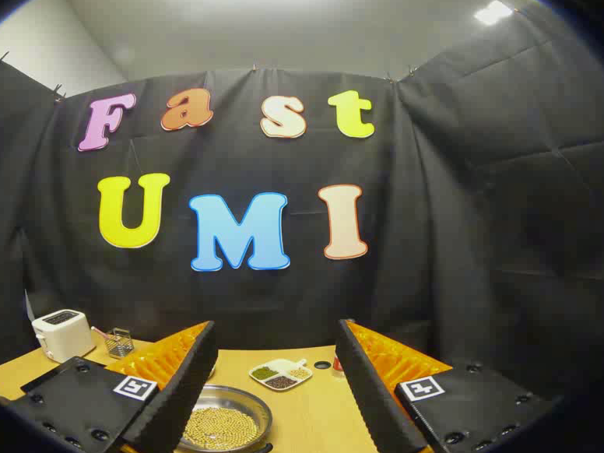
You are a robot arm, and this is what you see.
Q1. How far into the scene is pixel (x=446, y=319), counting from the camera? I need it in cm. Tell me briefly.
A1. Pixel (x=446, y=319) sits 70.5 centimeters from the camera.

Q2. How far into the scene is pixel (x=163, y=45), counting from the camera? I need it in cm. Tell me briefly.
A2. Pixel (x=163, y=45) sits 122.0 centimeters from the camera.

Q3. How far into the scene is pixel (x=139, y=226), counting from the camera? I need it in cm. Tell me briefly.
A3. Pixel (x=139, y=226) sits 78.4 centimeters from the camera.

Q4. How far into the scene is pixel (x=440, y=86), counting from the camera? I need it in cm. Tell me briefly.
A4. Pixel (x=440, y=86) sits 77.8 centimeters from the camera.

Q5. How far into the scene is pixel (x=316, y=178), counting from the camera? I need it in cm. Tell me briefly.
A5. Pixel (x=316, y=178) sits 92.8 centimeters from the camera.

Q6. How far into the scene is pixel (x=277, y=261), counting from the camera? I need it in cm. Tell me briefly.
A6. Pixel (x=277, y=261) sits 88.0 centimeters from the camera.

